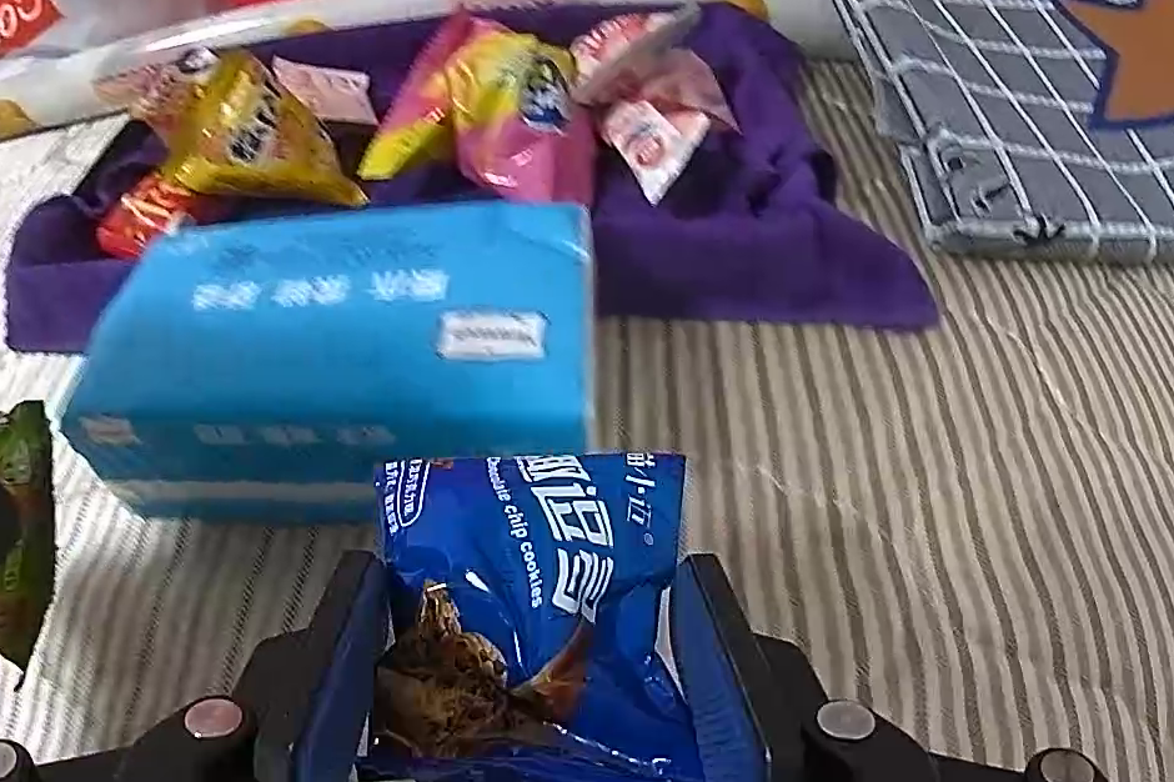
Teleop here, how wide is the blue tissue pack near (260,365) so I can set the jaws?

9.5 centimeters

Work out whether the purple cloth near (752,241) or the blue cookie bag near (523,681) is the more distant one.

the purple cloth

